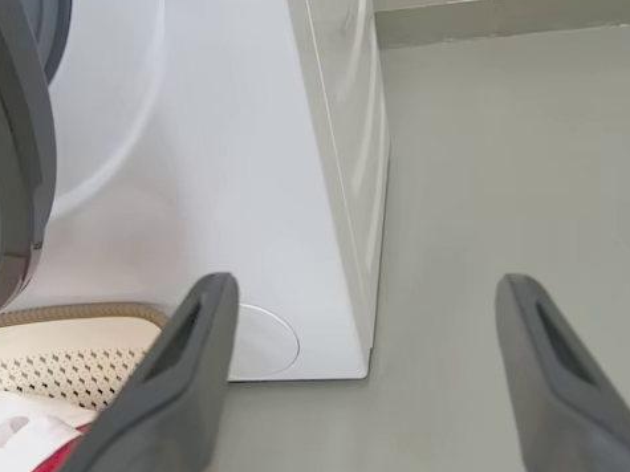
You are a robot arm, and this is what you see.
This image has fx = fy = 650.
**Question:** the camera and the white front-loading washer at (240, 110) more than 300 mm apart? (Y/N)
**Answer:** Y

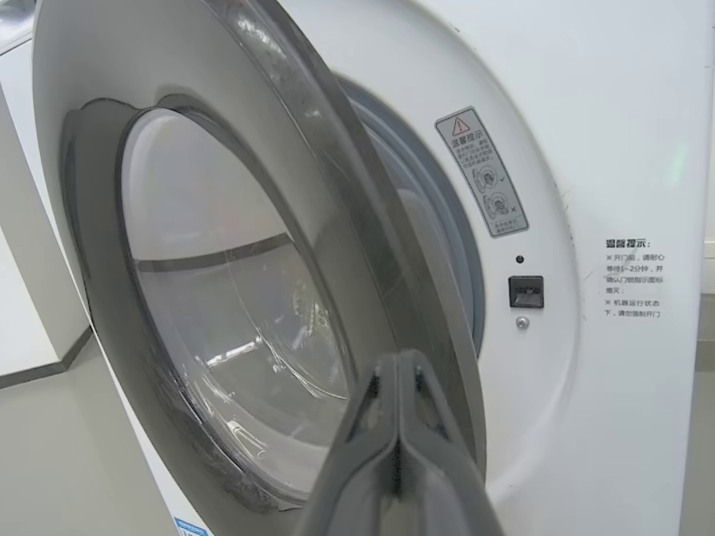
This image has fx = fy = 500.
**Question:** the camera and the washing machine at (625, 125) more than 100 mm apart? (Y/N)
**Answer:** Y

